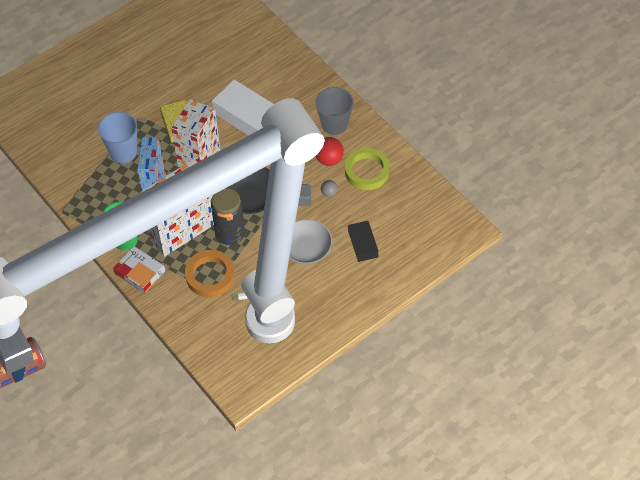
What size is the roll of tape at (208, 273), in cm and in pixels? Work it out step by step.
Real span: about 11.0 cm
Opposite edges: (185, 273), (234, 273)
Span in pixels = 234 - 185 = 49 px
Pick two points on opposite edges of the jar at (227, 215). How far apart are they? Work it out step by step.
Real span: about 6.4 cm
Opposite edges: (213, 218), (242, 214)
Span in pixels = sqrt((242 - 213)^2 + (218 - 214)^2) = 29 px
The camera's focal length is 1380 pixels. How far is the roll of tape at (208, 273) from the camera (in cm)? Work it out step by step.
Distance = focal length * real span / span in pixels = 1380 * 11.0 / 49 = 309.8 cm
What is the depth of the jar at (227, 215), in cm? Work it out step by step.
Distance = focal length * real span / span in pixels = 1380 * 6.4 / 29 = 304.6 cm
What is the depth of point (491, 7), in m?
4.62
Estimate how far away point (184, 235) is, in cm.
311.8
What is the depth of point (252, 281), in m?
2.91
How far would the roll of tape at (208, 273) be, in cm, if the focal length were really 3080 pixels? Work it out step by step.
Distance = focal length * real span / span in pixels = 3080 * 11.0 / 49 = 691.4 cm
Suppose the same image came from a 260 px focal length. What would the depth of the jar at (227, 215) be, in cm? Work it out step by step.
Distance = focal length * real span / span in pixels = 260 * 6.4 / 29 = 57.4 cm
